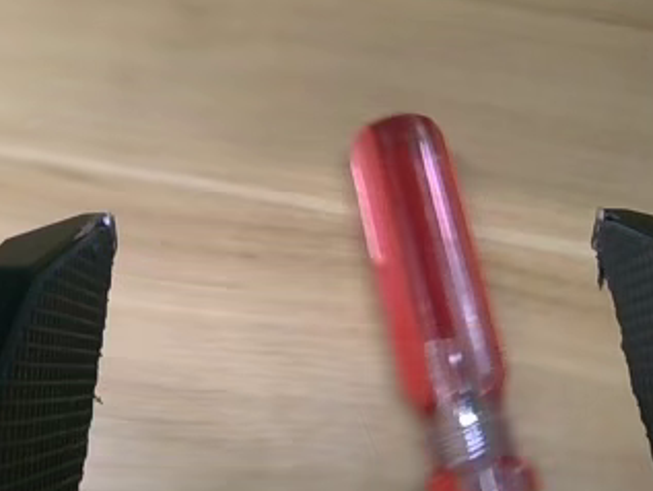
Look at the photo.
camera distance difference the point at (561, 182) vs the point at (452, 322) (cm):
3.3
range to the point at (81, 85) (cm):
21.7
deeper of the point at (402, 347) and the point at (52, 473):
point at (402, 347)
